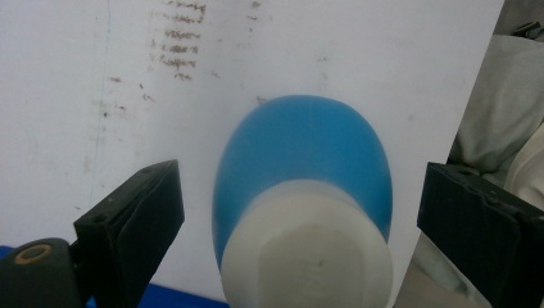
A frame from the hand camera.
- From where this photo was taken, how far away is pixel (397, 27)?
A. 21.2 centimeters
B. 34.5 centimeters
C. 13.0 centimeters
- A. 21.2 centimeters
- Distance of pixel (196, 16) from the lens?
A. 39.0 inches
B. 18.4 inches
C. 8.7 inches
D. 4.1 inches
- C. 8.7 inches
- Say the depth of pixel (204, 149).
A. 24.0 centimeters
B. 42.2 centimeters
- A. 24.0 centimeters
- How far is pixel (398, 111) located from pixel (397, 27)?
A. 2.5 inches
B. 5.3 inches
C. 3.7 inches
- A. 2.5 inches
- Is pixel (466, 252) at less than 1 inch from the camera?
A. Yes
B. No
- B. No
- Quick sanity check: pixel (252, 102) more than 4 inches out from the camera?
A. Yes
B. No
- A. Yes
